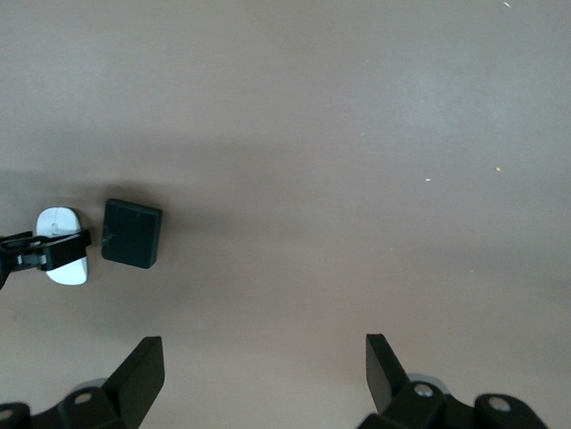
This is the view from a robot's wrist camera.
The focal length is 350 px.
Query: Tell me the width of the phone in the real world. Measure in mm. Leave out the unit.
Result: 74
Query: How far is the phone from where the picture was taken in mm? Leave out the unit.
Result: 451
